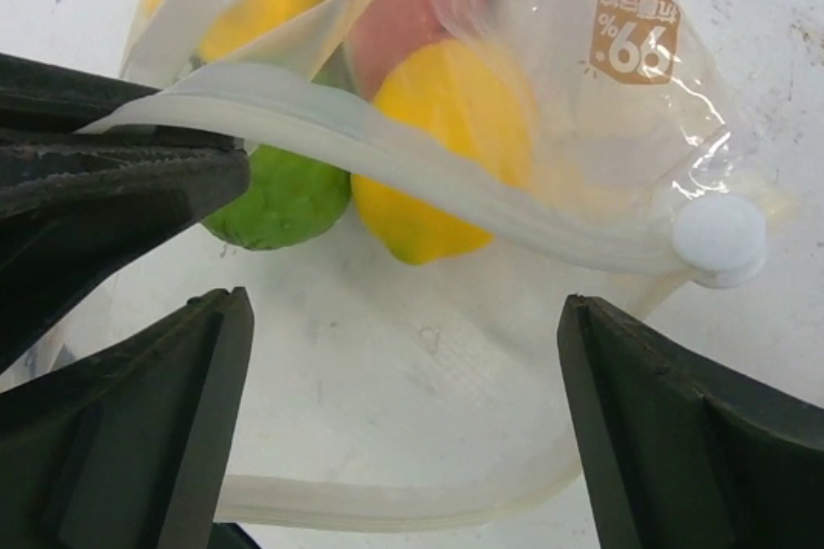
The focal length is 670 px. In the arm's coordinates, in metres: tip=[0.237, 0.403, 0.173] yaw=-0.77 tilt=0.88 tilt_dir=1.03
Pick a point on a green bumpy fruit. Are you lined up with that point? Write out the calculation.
Green bumpy fruit: pixel (292, 204)
Spot straight below the gripper: (503, 255)
Gap right in the image ≈ -0.066 m
Gap up in the image ≈ 0.022 m
Image right, in the arm's axes = (cos(yaw), sin(yaw)) = (cos(-0.77), sin(-0.77)) = (0.718, -0.696)
Image up, in the arm's axes = (-sin(yaw), cos(yaw)) = (0.696, 0.718)
Move = gap right × image right + gap up × image up = -0.066 × (0.718, -0.696) + 0.022 × (0.696, 0.718) = (-0.032, 0.062) m
Goal = tip + move = (0.237, 0.403) + (-0.032, 0.062) = (0.205, 0.465) m
Distance to move = √((-0.032)² + 0.062²) = 0.070 m
Lined up (within 0.02 m)? 0.070 ≥ 0.02, so no
